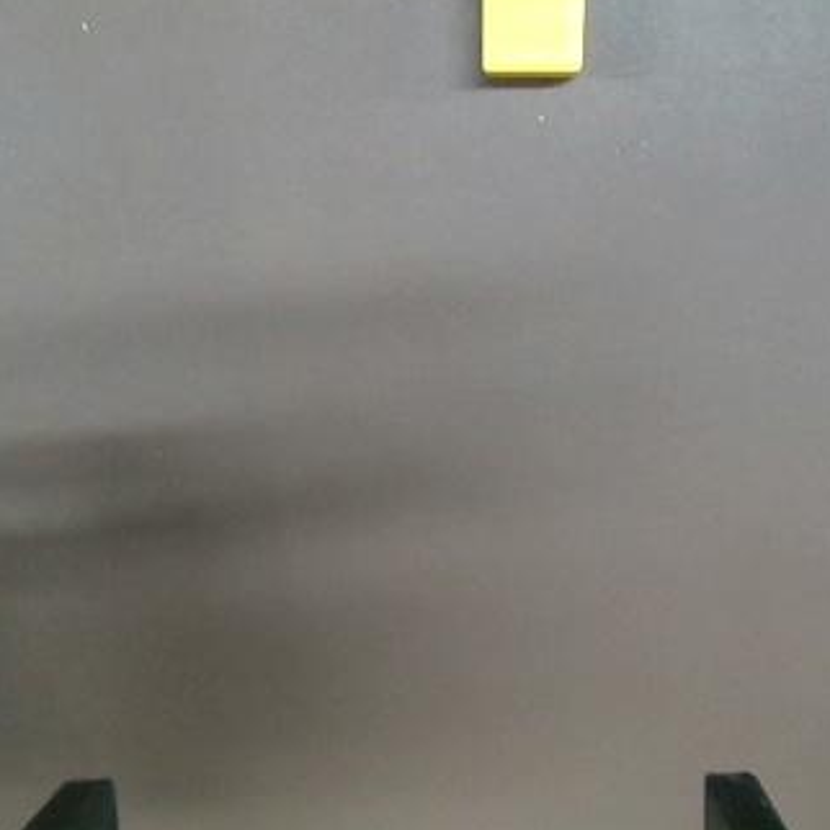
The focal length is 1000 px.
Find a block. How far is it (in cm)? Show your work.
Position in the image: (534, 21)
Endpoints: (480, 24), (586, 24)
Apparent size = 586 - 480 = 106 px
Physical size ≈ 5.3 cm
Distance = focal length · physical size / apparent size = 1000 · 5.3 / 106 = 50.0 cm
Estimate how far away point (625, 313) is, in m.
0.576
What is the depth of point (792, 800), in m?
0.663
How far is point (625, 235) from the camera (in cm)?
56.3
